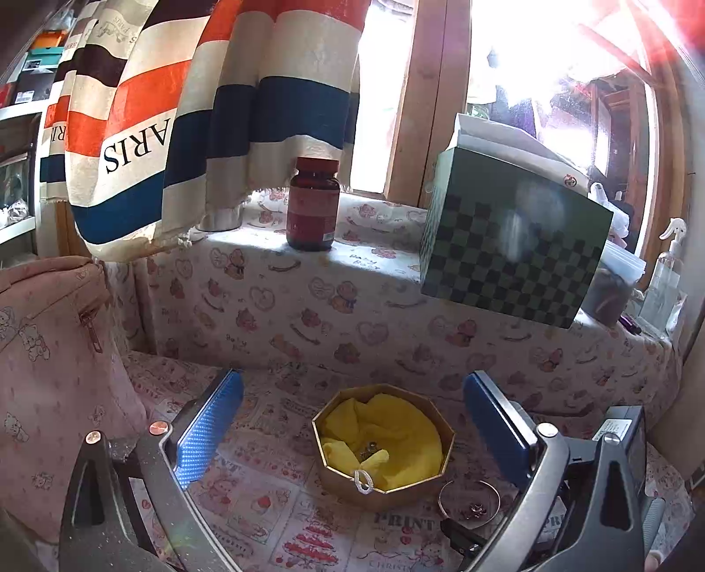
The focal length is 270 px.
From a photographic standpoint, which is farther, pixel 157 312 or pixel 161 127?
pixel 157 312

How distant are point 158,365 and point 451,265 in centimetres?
37.0

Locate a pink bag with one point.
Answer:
[49,374]

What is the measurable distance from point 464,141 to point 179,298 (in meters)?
0.405

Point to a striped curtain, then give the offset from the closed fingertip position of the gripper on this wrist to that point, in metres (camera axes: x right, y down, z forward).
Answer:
(185,110), offset (-0.149, -0.200, 0.037)

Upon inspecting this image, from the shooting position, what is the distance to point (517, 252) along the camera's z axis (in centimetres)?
20.1

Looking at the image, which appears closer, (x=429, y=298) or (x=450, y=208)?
(x=450, y=208)

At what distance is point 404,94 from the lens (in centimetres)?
31.8

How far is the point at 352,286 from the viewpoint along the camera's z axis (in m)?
0.277

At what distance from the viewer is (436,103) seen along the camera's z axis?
0.315 m

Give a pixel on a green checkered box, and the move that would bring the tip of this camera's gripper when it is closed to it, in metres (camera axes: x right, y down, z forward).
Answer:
(506, 260), offset (0.135, -0.064, 0.076)

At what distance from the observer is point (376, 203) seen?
36.4 centimetres

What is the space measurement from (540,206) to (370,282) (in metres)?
0.179

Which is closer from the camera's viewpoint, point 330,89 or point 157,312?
point 330,89

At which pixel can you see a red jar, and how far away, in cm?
(313, 205), 27.2 cm

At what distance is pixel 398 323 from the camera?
282mm

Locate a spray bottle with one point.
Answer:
(665, 273)

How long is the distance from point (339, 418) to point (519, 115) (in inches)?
33.51

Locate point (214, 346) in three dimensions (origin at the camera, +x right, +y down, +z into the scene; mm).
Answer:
(-200, 78, 357)

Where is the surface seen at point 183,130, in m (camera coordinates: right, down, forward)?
(-0.150, -0.146, 0.175)

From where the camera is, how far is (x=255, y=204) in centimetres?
36.6

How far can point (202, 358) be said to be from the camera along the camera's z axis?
0.372 m
